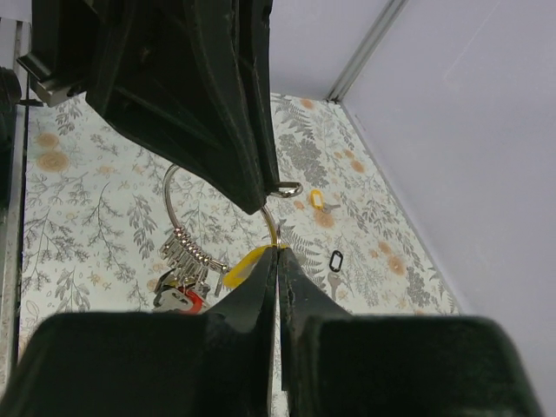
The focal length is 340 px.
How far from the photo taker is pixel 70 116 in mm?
536

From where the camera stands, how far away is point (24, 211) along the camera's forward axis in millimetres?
424

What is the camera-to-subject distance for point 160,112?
0.133 m

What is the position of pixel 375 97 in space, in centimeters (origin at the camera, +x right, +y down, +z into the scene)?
(24.7, -29.9, 88.3)

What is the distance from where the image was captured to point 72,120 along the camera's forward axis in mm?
533

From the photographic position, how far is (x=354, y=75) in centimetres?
93.4

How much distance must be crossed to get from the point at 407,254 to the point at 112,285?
1.799 feet

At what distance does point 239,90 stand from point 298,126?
2.279 feet

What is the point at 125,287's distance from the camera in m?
0.424

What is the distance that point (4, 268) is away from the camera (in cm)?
37.9

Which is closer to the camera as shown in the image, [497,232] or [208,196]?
[208,196]

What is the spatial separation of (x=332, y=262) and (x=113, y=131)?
1.409 ft

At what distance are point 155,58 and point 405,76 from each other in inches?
31.53

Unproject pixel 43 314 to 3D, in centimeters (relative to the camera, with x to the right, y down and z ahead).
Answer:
(-26.2, 11.2, 37.1)

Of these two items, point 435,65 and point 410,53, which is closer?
point 435,65

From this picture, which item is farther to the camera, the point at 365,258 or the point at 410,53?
the point at 410,53

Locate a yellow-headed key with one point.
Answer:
[241,266]

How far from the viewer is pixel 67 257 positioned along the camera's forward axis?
415 millimetres
